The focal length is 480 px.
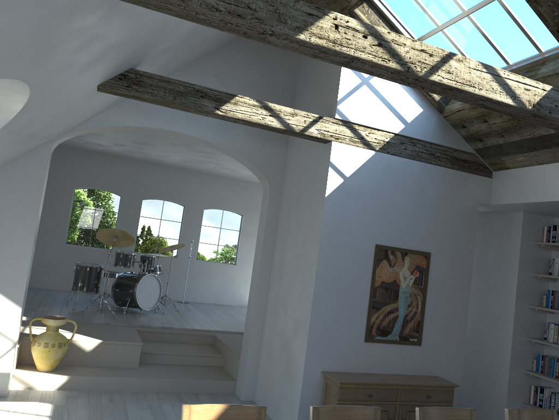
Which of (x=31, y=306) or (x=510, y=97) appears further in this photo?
(x=31, y=306)

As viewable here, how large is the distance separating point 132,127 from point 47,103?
1.79 m

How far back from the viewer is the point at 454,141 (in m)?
5.70

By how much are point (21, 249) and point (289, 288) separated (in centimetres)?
293

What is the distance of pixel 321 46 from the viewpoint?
114 inches

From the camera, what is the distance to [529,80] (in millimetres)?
3486

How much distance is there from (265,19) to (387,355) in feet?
12.7

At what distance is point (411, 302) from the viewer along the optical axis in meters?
5.40

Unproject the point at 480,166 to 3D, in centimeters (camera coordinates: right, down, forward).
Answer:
(242, -52, 584)

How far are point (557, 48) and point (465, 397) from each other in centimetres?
446

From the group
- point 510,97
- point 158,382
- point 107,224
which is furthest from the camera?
point 107,224

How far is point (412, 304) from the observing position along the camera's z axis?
17.7 feet

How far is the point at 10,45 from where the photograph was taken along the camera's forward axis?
8.31 ft

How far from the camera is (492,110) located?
358cm

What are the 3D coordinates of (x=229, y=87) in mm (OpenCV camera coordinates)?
(-629, -1527, 6032)

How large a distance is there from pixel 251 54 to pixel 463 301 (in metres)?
3.98

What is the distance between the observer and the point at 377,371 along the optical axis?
17.1ft

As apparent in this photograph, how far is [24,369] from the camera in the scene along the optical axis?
5.52 meters

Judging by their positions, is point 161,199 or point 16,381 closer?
point 16,381

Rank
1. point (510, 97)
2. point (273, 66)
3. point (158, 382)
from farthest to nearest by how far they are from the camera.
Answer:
point (273, 66)
point (158, 382)
point (510, 97)

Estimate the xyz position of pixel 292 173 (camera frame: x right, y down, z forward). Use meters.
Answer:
(0.17, -0.45, 6.00)

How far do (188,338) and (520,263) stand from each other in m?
4.77

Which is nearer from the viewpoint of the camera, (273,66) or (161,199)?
(273,66)
